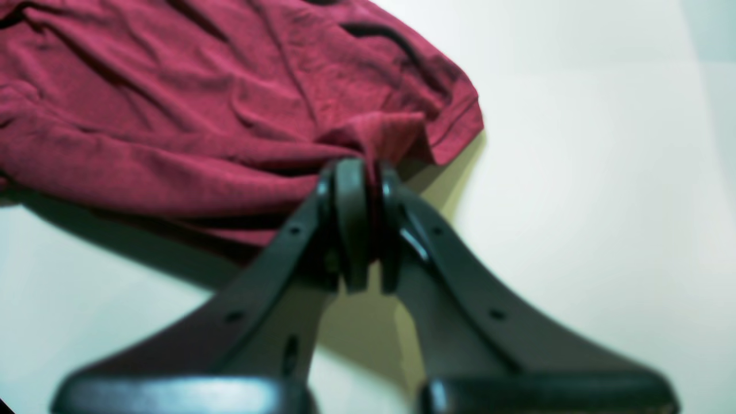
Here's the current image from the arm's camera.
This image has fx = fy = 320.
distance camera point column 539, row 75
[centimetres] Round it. It's about 23 cm away.
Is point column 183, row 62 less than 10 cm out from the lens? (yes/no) no
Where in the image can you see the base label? The camera can't see the base label from here.
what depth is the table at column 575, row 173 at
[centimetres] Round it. Around 20 cm.
